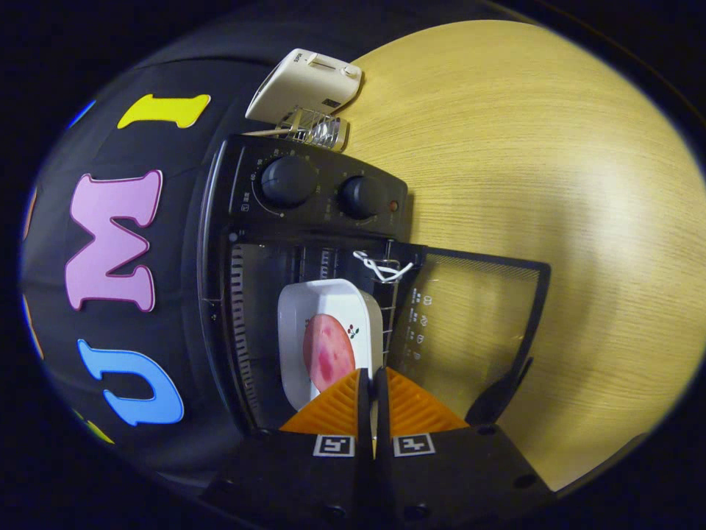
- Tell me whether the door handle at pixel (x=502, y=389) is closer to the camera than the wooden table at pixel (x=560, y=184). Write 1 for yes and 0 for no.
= 0
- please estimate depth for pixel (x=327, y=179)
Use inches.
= 6.7
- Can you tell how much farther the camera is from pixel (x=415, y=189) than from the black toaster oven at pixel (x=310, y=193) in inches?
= 3.3
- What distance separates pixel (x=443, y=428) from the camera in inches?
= 2.8
